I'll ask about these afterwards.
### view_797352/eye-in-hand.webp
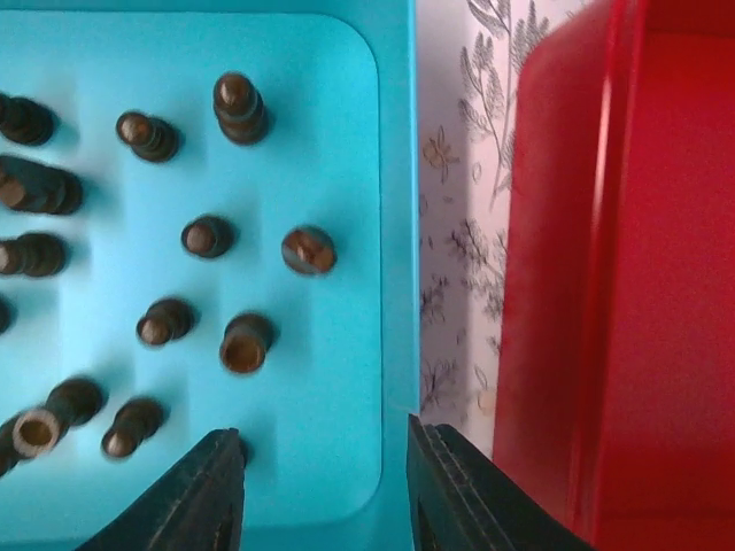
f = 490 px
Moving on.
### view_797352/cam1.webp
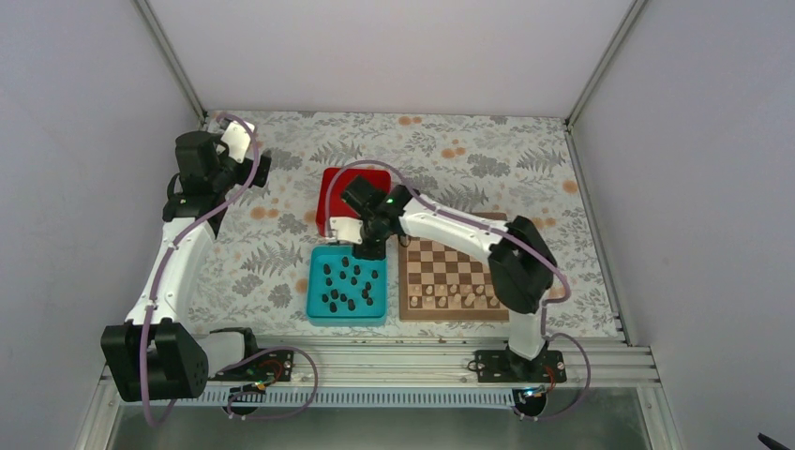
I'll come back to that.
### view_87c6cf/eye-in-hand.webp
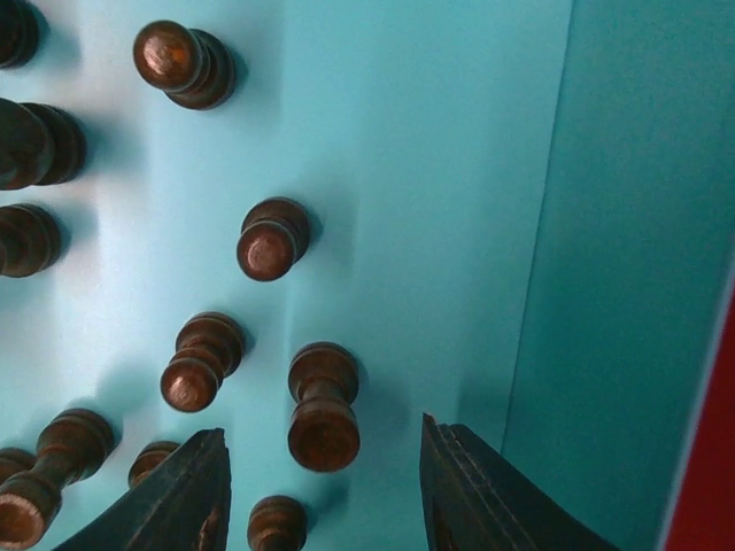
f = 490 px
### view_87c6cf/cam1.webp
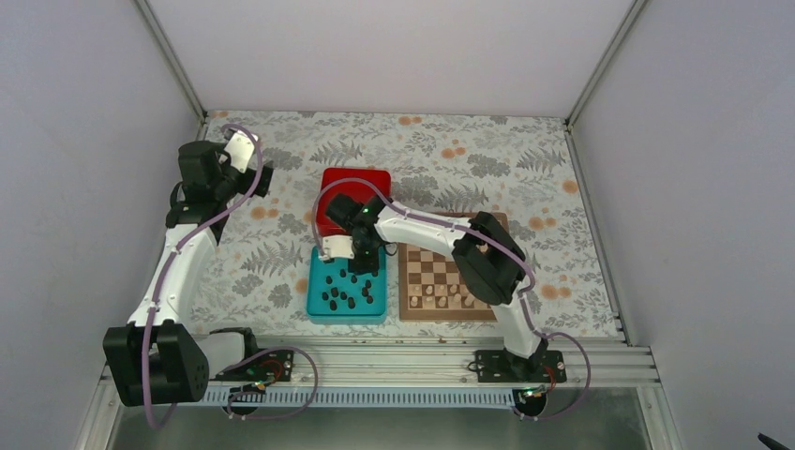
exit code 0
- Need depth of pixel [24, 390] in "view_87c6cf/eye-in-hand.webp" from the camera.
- 11.4 centimeters
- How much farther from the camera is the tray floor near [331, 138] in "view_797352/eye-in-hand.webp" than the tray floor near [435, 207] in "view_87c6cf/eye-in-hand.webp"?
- 5.7 centimeters
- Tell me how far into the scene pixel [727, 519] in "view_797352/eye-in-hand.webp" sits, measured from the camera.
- 20.5 centimeters
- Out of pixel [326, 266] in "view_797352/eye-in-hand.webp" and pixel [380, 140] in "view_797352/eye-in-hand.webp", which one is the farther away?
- pixel [380, 140] in "view_797352/eye-in-hand.webp"
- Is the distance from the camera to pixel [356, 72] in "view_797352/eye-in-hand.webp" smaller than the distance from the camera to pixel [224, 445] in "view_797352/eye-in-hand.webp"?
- no
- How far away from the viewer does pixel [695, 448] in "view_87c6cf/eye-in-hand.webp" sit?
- 13.4 centimeters
